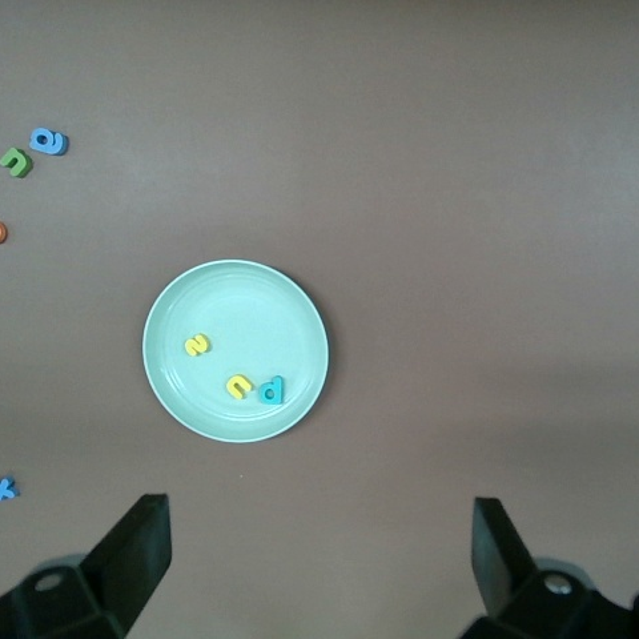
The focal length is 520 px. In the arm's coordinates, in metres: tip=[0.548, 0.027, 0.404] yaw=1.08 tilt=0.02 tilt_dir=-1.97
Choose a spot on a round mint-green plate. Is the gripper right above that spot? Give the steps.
Round mint-green plate: at (260, 322)
Where the gripper would land: (355, 332)
Offset right in the picture ≈ -0.104 m
Offset up in the picture ≈ 0.012 m
Picture right, in the arm's axes = (cos(yaw), sin(yaw)) = (cos(1.08), sin(1.08)) = (0.471, 0.882)
Picture up, in the arm's axes = (-sin(yaw), cos(yaw)) = (-0.882, 0.471)
Move = offset right · picture right + offset up · picture up = -0.104 · (0.471, 0.882) + 0.012 · (-0.882, 0.471) = (-0.060, -0.086) m
New position = tip + move = (0.548, 0.027) + (-0.060, -0.086) = (0.488, -0.059) m
Distance to move = √((-0.060)² + (-0.086)²) = 0.105 m
Lined up (within 0.02 m)? 0.105 ≥ 0.02, so no
